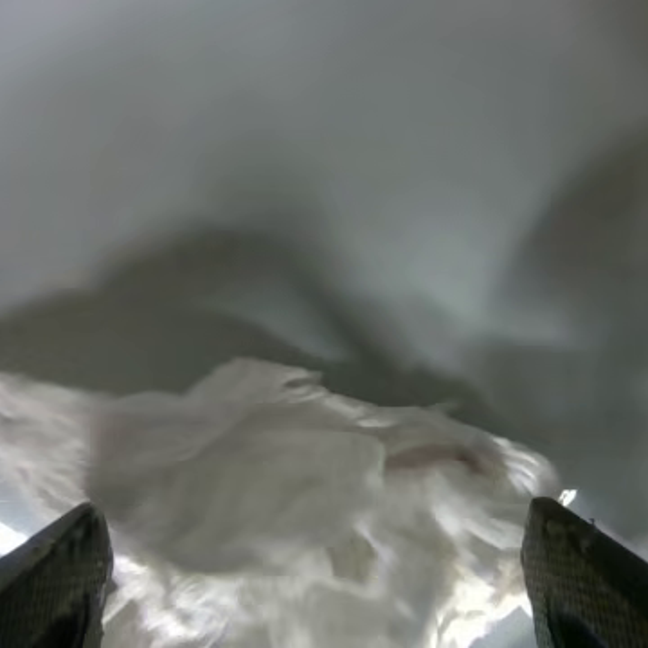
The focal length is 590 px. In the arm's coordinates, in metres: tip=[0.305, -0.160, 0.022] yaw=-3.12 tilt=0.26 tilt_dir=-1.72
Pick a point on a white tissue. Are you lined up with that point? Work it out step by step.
White tissue: pixel (283, 472)
Spot straight below the gripper: (312, 478)
Error right in the image: about -0.005 m
Error up in the image: about 0.000 m
Image right, in the arm's axes = (cos(yaw), sin(yaw)) = (cos(-3.12), sin(-3.12)) = (-1.000, -0.022)
Image up, in the arm's axes = (-sin(yaw), cos(yaw)) = (0.022, -1.000)
Move = error right * image right + error up * image up = -0.005 * (-1.000, -0.022) + 0.000 * (0.022, -1.000) = (0.005, 0.000) m
New position = tip + move = (0.305, -0.160) + (0.005, 0.000) = (0.310, -0.160) m
Length of the move = sqrt(0.005^2 + 0.000^2) = 0.005 m
Lined up (within 0.02 m)? 0.005 < 0.02, so yes
